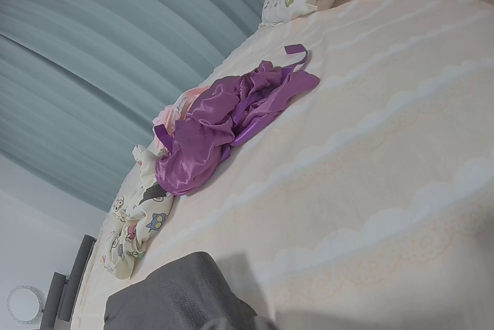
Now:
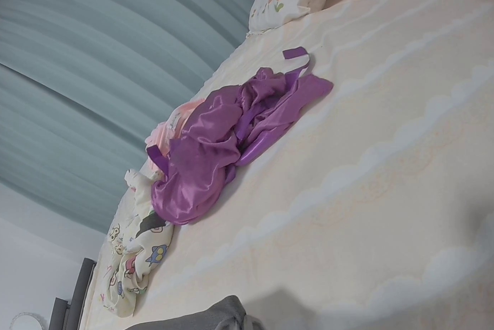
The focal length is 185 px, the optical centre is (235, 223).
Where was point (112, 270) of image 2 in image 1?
[114, 234]
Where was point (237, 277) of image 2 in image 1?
[221, 235]
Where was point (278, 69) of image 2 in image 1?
[278, 63]
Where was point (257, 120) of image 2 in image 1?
[251, 108]
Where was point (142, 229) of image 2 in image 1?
[145, 197]
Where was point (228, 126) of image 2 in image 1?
[226, 111]
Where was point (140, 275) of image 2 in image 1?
[139, 241]
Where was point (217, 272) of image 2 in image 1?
[206, 232]
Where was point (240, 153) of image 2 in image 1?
[235, 135]
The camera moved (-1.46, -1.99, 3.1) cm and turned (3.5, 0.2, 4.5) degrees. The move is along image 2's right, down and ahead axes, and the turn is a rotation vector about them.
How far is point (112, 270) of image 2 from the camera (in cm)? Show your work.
In image 1: (114, 234)
Lens distortion: too large to triangulate
Depth ≈ 25.8 cm
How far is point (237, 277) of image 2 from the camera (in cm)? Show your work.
In image 1: (221, 235)
Lens distortion: small
Corrected for the turn = (221, 235) rotated by (-3.5, -0.2, -4.5) degrees = (222, 247)
Parallax in y = 247 − 277 = -30 px
Pixels from centre = 247 − 223 = 24 px
Depth = (focal length × move down − pixels from centre × move ahead) ÷ parallax = (185 × (-1.99) − 24 × 3.1) ÷ (-30) = (-368.15 − 74.4) ÷ (-30) = -442.55 ÷ (-30) = 14.8 cm
